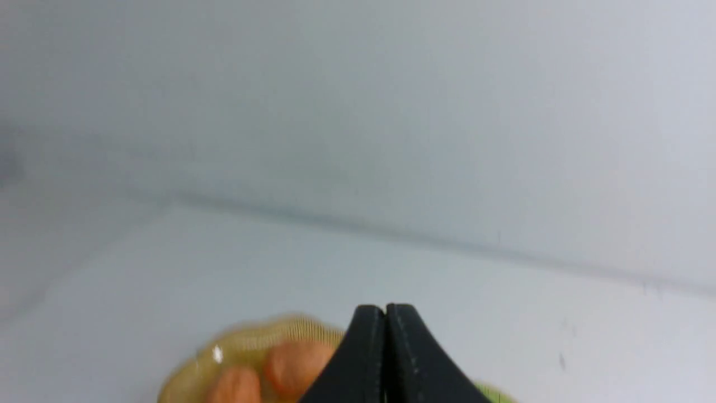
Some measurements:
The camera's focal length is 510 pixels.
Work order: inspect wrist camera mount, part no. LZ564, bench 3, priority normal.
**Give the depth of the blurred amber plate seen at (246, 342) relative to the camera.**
57.6 centimetres

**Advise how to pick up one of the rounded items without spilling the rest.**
Grip gently and lift straight up.

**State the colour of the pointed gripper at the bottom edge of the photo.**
The gripper is black.

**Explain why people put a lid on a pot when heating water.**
A lid traps heat and steam, so the water boils faster.

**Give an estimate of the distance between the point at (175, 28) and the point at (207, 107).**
11.1 centimetres

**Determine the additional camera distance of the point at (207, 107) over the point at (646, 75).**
16.1 centimetres

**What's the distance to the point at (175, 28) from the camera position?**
66.4 centimetres

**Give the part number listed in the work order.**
The part number is LZ564.

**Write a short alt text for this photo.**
Dark gripper over items on a pale surface

